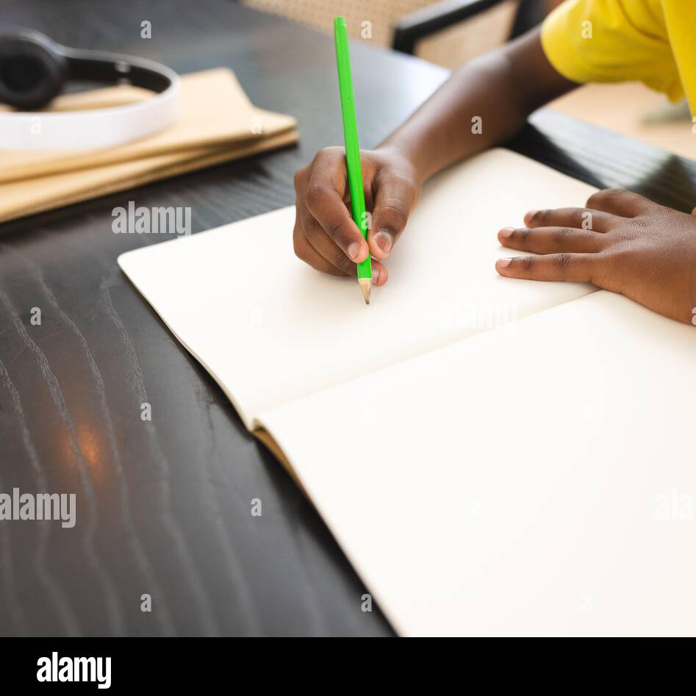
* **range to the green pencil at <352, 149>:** 57.6 cm
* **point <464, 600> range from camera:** 41.9 cm
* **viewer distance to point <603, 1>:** 72.6 cm
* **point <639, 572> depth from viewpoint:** 42.5 cm
